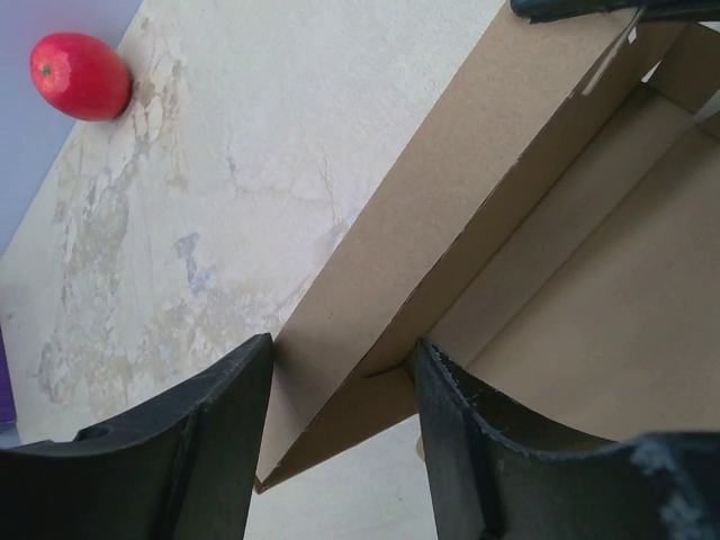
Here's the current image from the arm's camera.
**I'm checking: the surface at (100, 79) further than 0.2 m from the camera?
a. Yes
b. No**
a

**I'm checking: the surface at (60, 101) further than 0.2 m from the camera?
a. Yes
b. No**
a

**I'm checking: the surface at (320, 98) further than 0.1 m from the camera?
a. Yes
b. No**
a

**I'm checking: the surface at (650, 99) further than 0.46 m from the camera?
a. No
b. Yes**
a

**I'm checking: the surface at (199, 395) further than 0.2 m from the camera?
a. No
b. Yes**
a

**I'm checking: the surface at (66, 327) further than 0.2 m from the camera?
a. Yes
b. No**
a

